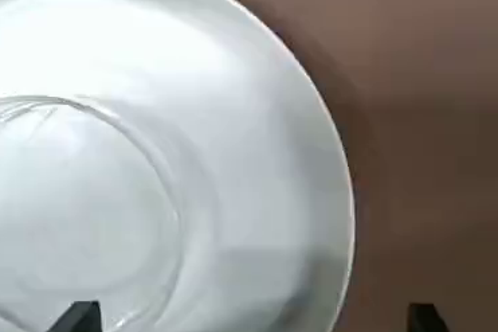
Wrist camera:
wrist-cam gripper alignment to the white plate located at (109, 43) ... left by 0.054 m, up by 0.081 m
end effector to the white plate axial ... 0.035 m
